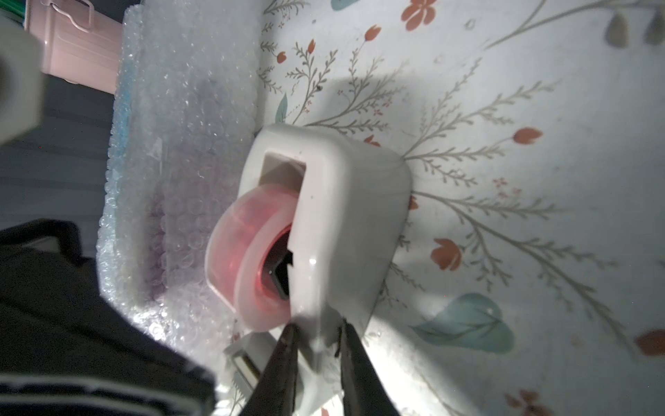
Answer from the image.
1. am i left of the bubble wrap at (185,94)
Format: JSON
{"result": false}
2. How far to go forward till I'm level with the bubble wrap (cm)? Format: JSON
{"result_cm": 8.6}
